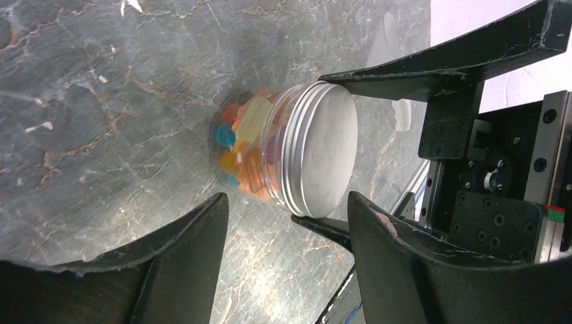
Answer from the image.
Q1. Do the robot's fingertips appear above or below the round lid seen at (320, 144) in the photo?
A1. Below

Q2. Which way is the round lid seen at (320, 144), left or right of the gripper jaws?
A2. Right

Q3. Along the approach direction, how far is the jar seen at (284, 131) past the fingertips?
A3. 1.2 inches

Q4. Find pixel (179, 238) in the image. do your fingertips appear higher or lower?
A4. Higher

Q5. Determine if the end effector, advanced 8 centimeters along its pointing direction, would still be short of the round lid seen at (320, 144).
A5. No

